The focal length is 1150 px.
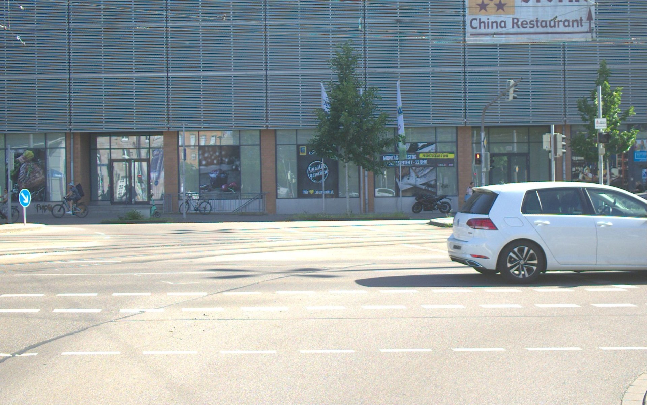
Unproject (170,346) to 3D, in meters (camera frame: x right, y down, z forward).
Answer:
(-1.38, 1.35, 10.60)

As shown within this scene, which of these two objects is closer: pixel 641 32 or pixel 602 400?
pixel 602 400

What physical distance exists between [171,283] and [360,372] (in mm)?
7438

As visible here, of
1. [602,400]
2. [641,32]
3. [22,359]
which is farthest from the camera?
[641,32]

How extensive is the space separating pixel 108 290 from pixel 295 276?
10.2 feet

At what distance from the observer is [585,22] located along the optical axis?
6186 centimetres

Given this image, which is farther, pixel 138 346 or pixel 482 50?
pixel 482 50

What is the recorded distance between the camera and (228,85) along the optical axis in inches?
2469

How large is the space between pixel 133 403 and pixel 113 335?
3446mm

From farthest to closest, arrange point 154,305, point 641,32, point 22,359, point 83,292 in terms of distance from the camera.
point 641,32, point 83,292, point 154,305, point 22,359

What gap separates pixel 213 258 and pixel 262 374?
12.3 metres

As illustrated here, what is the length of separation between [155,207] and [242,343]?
149ft

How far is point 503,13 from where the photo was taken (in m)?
62.0

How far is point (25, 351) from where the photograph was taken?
10.2 meters

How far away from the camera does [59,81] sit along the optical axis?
63.3 metres

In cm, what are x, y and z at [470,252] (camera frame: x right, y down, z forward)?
(209, 75, 1612)

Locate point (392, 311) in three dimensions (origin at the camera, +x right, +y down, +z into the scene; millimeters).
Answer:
(816, 1281, 13236)

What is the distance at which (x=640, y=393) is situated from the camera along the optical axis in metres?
8.60

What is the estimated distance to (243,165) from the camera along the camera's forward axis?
63309mm

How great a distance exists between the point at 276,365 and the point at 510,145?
56523mm

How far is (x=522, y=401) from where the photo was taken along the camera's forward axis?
26.8 ft

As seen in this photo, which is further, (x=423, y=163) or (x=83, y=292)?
(x=423, y=163)

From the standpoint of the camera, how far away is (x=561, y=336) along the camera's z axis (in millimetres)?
11415
